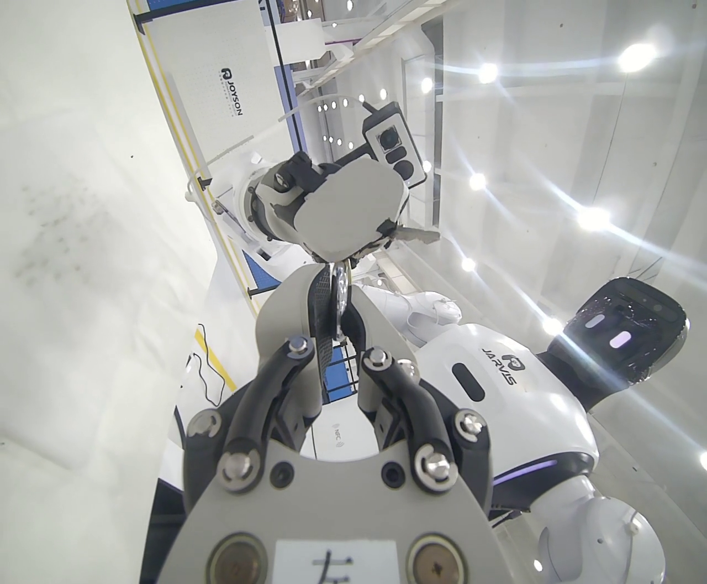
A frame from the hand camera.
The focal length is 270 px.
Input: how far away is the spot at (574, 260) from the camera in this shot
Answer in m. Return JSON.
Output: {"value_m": 5.448}
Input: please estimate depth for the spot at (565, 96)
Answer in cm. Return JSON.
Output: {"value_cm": 460.2}
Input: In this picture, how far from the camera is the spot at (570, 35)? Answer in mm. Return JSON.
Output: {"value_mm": 4127}
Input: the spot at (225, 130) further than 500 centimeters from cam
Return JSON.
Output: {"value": false}
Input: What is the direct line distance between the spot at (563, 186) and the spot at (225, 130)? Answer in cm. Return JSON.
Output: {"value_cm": 637.7}
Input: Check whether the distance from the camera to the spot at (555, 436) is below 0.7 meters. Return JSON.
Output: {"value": true}
